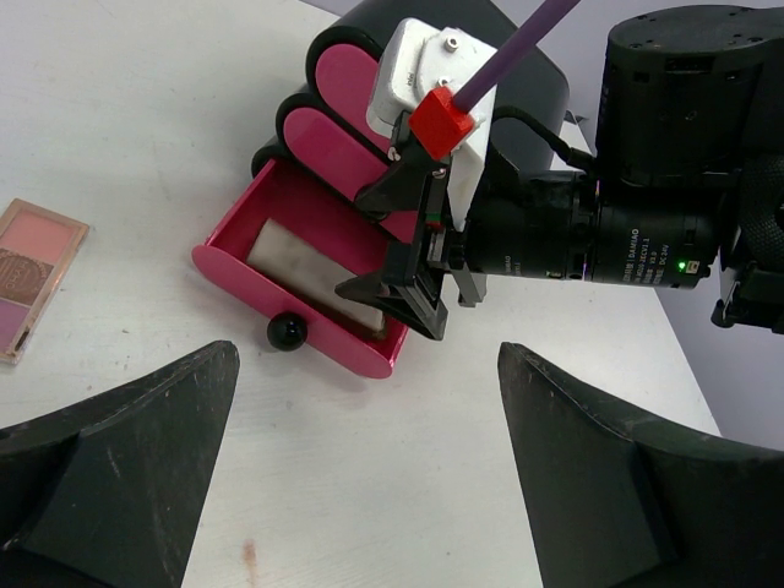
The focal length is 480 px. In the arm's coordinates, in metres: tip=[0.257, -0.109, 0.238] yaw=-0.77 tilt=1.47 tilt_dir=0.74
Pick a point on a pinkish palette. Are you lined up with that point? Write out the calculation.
Pinkish palette: at (36, 279)
Where the gripper would land, going straight down: (191, 479)
Offset right in the picture ≈ -0.123 m
Offset up in the picture ≈ 0.105 m
Picture right, in the arm's axes = (cos(yaw), sin(yaw)) = (cos(-0.77), sin(-0.77)) = (0.718, -0.696)
Picture up, in the arm's axes = (-sin(yaw), cos(yaw)) = (0.696, 0.718)
Move = offset right × picture right + offset up × picture up = -0.123 × (0.718, -0.696) + 0.105 × (0.696, 0.718) = (-0.015, 0.161) m
Goal = tip + move = (0.257, -0.109) + (-0.015, 0.161) = (0.242, 0.052) m
Length of the move = √((-0.015)² + 0.161²) = 0.162 m
Lined up (within 0.02 m)? 0.162 ≥ 0.02, so no
